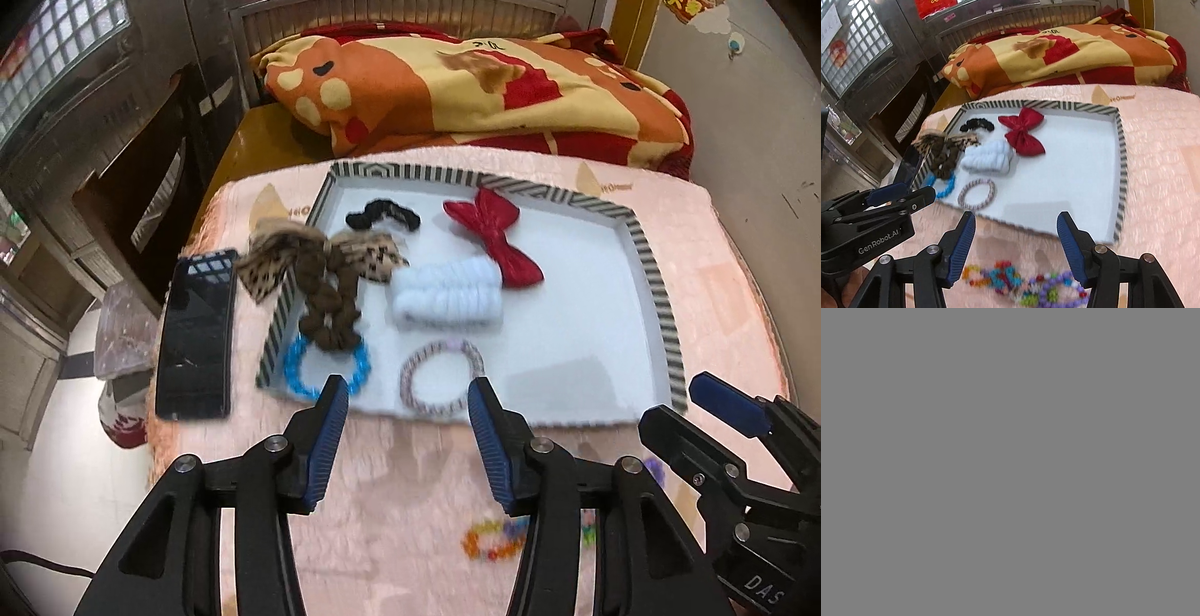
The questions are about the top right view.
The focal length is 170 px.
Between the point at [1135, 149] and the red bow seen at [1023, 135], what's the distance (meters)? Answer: 0.194 m
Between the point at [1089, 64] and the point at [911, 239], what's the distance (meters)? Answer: 0.489 m
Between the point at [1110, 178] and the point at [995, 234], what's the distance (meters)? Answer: 0.182 m
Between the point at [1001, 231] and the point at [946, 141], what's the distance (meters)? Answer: 0.194 m
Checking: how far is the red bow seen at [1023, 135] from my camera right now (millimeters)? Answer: 288 mm
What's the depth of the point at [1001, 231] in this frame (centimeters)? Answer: 21.7 cm
